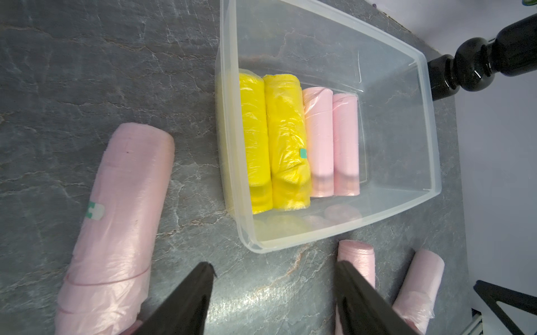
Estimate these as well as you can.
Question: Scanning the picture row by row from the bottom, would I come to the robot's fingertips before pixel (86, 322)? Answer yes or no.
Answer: No.

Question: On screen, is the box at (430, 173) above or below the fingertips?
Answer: Above.

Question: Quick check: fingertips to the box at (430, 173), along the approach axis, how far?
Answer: Around 18.1 cm.

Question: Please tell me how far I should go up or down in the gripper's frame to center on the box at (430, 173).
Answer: 4.8 cm down.

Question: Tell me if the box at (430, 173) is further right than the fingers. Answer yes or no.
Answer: Yes.

